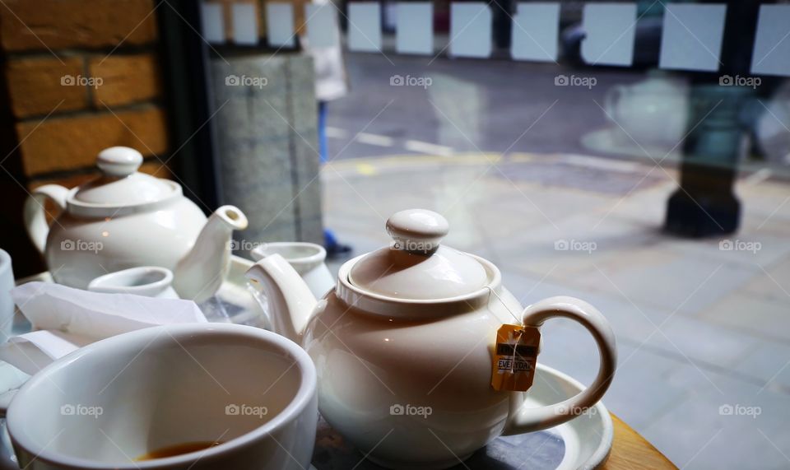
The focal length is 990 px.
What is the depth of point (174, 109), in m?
1.028
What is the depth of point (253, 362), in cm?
54.6
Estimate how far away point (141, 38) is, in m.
0.980
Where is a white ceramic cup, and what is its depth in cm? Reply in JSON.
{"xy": [137, 282], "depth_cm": 70.5}
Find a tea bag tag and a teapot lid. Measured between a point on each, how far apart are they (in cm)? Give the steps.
Tea bag tag: at (515, 357), depth ≈ 54.6 cm
Teapot lid: at (418, 262), depth ≈ 56.0 cm
Difference across the image ≈ 7.4 cm
Depth difference = 56.0 − 54.6 = 1.4 cm
Total distance = √(difference across the image² + depth difference²) = √(7.4² + 1.4²) = 7.5 cm
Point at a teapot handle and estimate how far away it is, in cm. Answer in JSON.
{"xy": [586, 395], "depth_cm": 55.5}
